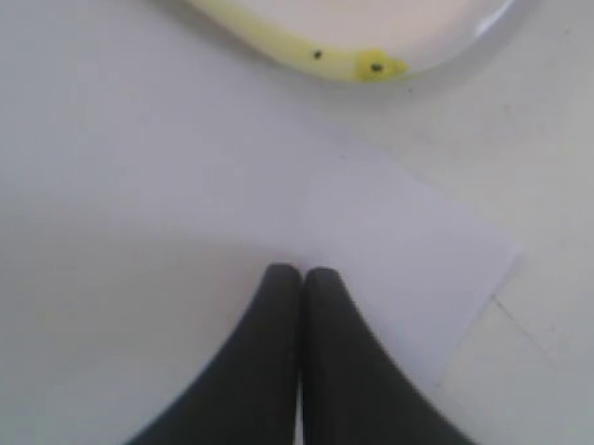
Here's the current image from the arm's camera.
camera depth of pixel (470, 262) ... 135 mm.
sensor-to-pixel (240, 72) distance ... 129 mm.
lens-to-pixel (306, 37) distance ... 119 mm.
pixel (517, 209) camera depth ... 135 mm.
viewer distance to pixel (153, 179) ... 131 mm.
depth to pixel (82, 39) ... 127 mm.
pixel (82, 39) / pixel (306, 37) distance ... 45 mm.
